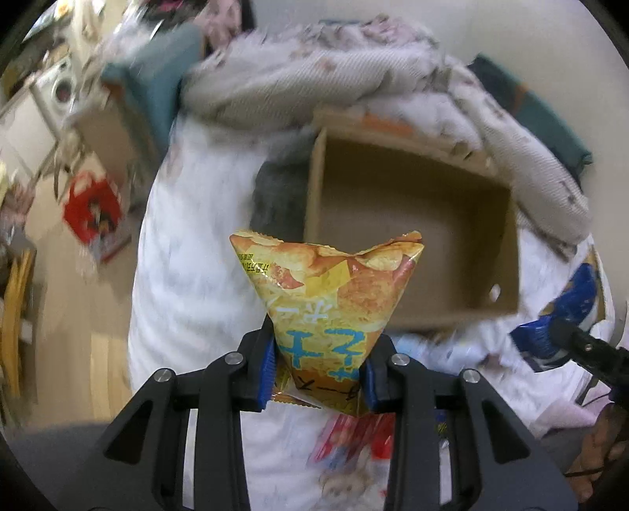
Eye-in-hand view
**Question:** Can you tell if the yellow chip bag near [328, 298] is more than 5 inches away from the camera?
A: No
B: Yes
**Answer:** A

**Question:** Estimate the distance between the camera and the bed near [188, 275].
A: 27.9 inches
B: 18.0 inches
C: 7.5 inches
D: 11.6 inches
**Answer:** D

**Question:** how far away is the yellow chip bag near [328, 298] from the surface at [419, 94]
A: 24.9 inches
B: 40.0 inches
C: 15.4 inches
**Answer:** A

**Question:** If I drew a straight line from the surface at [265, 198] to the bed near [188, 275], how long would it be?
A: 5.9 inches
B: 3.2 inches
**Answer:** A

